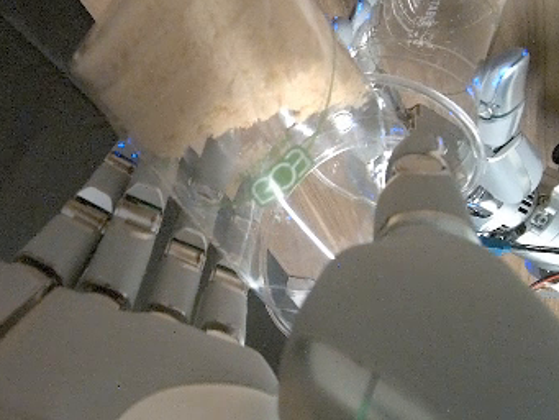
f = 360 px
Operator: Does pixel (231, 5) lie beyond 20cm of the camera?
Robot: no
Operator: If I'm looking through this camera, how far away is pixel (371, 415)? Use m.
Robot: 0.047m
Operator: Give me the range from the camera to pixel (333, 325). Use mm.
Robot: 52mm
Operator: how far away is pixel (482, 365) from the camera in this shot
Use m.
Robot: 0.051m
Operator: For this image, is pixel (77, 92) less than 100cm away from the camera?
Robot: yes
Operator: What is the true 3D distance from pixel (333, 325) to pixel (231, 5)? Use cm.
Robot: 7.4cm
